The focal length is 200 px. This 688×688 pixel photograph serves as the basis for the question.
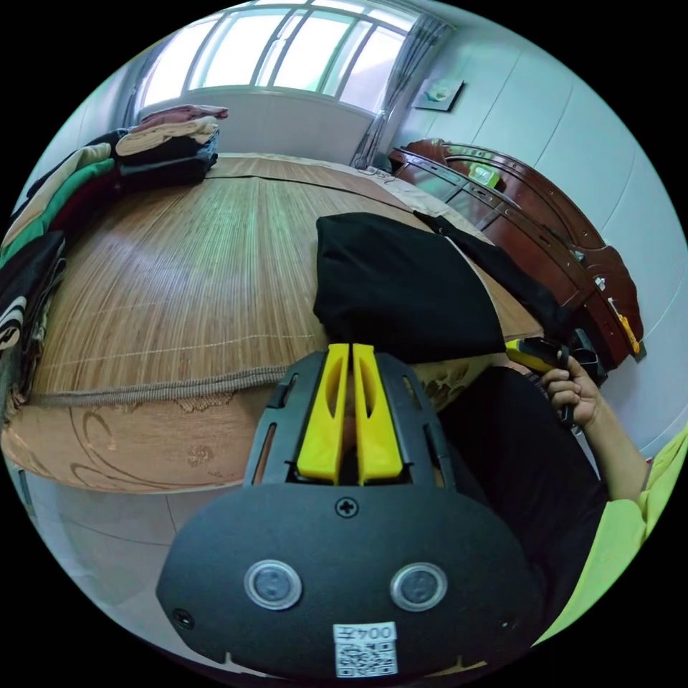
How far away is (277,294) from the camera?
0.241 metres

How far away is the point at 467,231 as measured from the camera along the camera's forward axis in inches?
36.03

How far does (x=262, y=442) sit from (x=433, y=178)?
6.393 feet

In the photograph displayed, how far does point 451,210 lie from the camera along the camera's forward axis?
1028 millimetres

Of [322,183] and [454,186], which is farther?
[454,186]

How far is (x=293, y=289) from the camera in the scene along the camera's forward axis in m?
0.255

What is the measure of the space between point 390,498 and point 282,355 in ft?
0.555

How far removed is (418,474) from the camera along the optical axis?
59mm

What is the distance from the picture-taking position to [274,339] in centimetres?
20.2

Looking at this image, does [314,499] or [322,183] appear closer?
[314,499]

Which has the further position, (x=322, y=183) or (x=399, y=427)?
(x=322, y=183)

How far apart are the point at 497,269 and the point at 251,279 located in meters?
0.960

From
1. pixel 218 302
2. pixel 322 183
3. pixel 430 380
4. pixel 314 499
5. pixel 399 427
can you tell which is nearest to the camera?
pixel 314 499

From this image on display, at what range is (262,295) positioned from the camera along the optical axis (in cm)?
23.2

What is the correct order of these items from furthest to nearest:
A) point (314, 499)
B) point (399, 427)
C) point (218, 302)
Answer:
1. point (218, 302)
2. point (399, 427)
3. point (314, 499)

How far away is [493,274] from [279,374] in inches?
36.17

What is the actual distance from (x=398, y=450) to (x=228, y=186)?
791mm

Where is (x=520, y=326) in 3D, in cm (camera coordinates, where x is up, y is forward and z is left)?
(7.7, 48.6, -53.7)

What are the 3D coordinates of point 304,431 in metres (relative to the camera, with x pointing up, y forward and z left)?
(-0.031, 0.074, 0.017)

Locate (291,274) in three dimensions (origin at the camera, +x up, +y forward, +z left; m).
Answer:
(0.110, 0.272, 0.080)

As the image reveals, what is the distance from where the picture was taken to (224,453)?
16.8cm

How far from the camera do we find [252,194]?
439 mm

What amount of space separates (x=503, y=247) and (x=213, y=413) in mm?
1392
